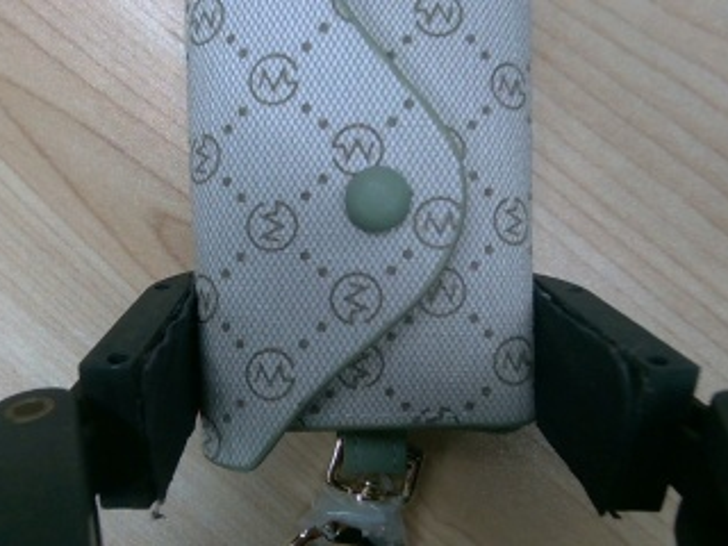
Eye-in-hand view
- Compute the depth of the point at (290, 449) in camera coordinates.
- 106 millimetres
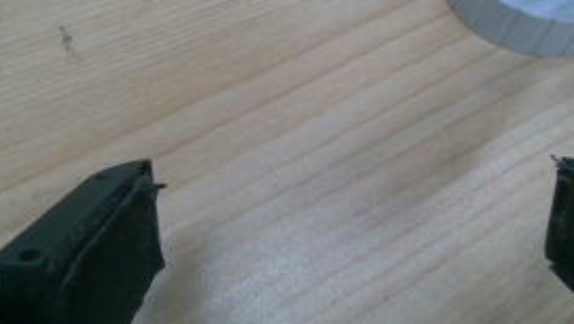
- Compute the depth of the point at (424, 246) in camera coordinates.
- 117 millimetres
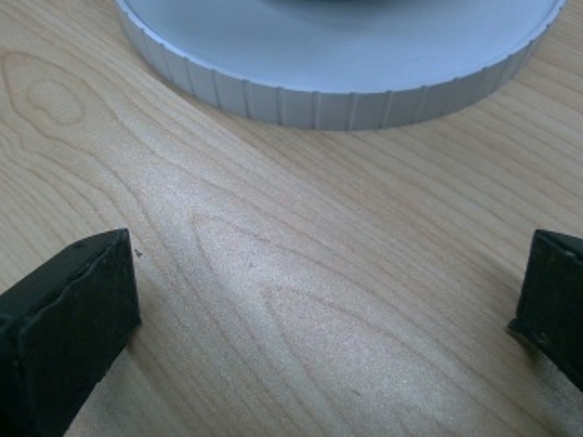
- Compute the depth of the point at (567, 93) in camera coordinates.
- 127 millimetres
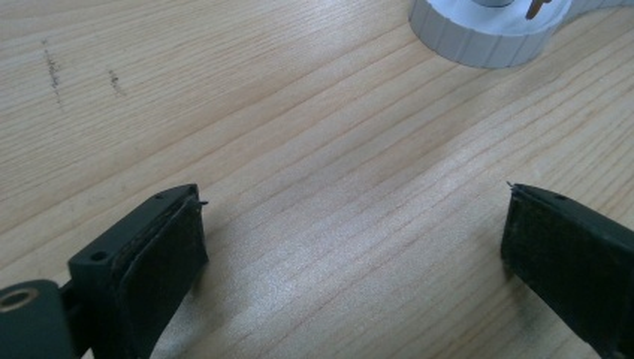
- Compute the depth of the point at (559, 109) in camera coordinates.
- 120 millimetres
